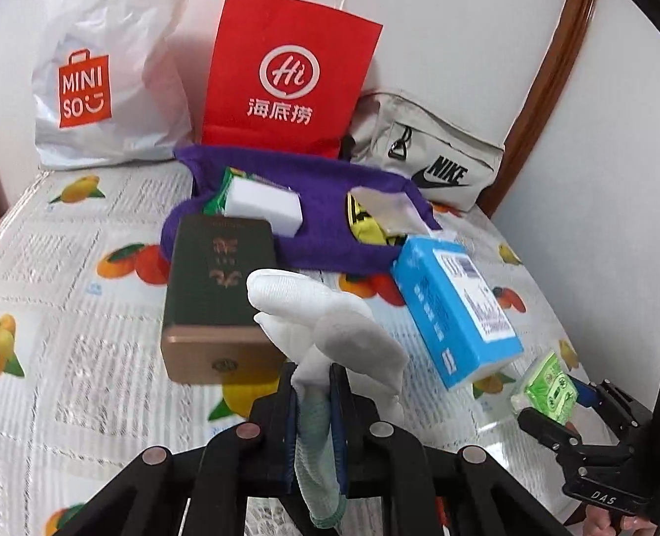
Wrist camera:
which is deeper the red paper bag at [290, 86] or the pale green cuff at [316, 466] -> The red paper bag
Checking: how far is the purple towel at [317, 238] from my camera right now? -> 11.7 in
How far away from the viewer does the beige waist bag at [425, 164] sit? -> 19.9 in
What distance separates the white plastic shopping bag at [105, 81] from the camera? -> 9.2 in
